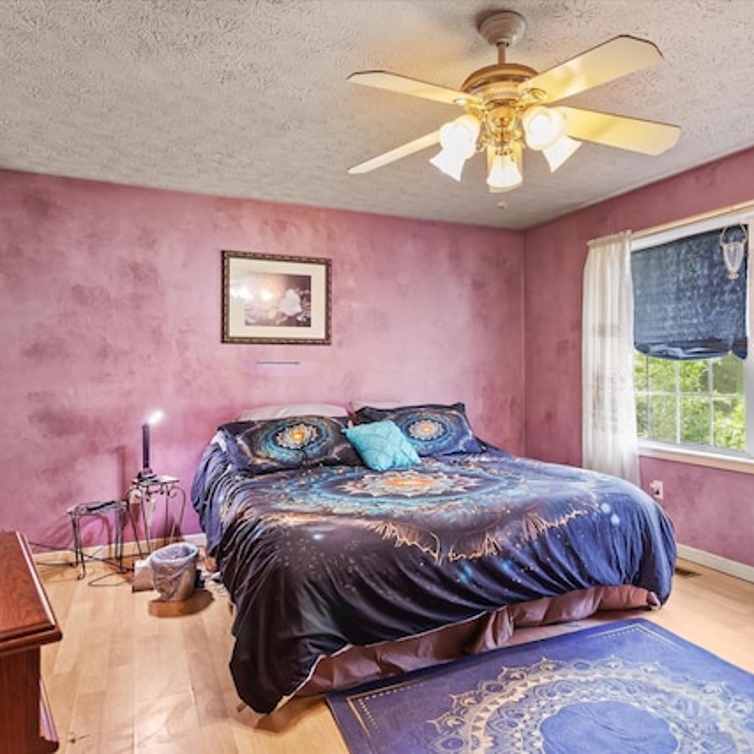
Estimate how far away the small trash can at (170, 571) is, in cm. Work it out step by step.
Endpoints: (173, 543), (173, 601)
Physical size: about 29.2 cm
Size in the image = 601 - 543 = 58 px
Focal length: about 560 px
Distance from the camera = focal length * physical size / size in the image = 560 * 29.2 / 58 = 281.9 cm
